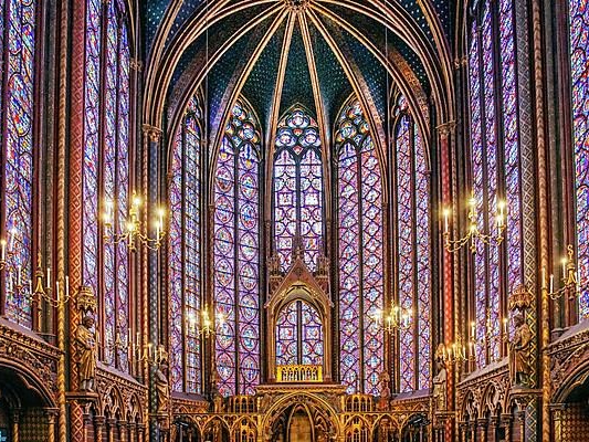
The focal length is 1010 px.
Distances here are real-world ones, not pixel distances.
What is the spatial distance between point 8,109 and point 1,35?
152cm

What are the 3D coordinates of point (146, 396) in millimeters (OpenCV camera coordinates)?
(-4863, 5753, 33129)

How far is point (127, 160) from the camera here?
32946 mm

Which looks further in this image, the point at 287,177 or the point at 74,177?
the point at 287,177

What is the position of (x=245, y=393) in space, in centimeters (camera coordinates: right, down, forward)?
(-206, 734, 4280)

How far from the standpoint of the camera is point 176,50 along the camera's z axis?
36.6 meters

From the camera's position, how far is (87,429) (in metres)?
26.3

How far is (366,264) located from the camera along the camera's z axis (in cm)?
4395

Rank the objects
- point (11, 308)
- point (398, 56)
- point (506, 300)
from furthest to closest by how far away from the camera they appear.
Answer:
point (398, 56) → point (506, 300) → point (11, 308)

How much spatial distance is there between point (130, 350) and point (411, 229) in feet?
43.9

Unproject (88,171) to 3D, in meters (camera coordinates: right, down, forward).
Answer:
(-5.42, -1.30, 26.63)

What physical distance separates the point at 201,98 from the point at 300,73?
15.5 feet

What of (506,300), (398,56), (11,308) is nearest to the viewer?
(11,308)

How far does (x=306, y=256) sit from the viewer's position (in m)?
45.1

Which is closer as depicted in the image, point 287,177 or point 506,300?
point 506,300

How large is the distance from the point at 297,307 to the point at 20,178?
22.8 m

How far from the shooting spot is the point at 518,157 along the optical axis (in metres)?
25.4

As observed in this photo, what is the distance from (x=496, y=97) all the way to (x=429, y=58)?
7499mm

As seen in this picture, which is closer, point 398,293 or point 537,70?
point 537,70

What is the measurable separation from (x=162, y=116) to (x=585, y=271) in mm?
20203

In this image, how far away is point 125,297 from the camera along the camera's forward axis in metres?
31.9

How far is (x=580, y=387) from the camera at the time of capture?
20.8 meters

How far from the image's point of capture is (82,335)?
22973 mm
